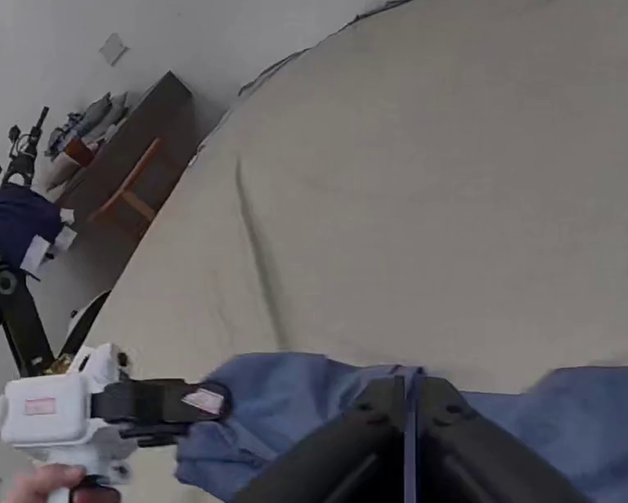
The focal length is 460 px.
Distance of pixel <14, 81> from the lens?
2184 mm.
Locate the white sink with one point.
Not visible.
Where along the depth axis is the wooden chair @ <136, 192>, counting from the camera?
1668 mm.
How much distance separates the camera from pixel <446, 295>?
456 mm.
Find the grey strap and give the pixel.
No grey strap visible.
